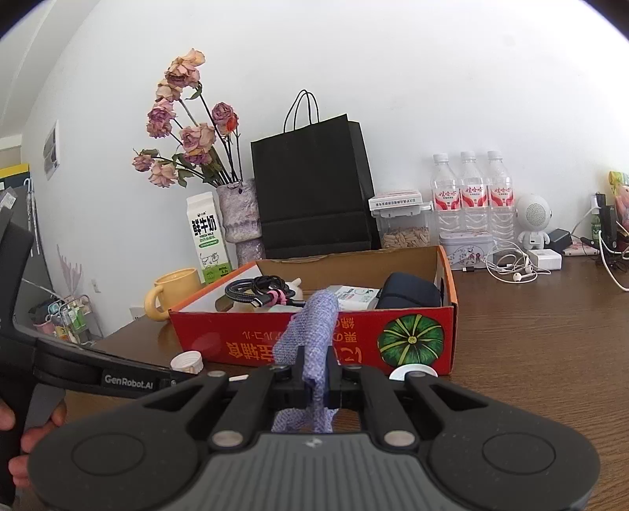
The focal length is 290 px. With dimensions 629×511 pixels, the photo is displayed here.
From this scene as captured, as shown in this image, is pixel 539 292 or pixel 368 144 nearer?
pixel 539 292

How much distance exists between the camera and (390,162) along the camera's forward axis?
0.609 meters

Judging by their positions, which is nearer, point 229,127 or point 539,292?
point 539,292

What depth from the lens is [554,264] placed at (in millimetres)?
397

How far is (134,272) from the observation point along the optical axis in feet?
3.722

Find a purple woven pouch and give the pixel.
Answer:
[311,338]

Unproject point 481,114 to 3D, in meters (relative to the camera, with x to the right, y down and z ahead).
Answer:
(0.364, -0.371, 0.486)

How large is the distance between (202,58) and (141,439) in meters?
0.645

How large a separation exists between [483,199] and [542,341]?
37.3cm

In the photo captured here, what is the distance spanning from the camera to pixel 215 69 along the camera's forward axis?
26.46 inches

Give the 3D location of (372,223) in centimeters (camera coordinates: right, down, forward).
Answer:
(11.5, -12.4, 57.9)

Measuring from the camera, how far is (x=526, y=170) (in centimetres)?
48.4

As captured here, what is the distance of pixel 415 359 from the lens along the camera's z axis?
0.244 m

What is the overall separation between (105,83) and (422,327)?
62.69 inches

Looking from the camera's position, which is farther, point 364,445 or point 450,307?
point 450,307

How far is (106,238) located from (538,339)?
62.38 inches

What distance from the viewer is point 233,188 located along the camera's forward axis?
2.124 feet

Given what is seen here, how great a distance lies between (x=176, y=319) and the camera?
0.333 meters
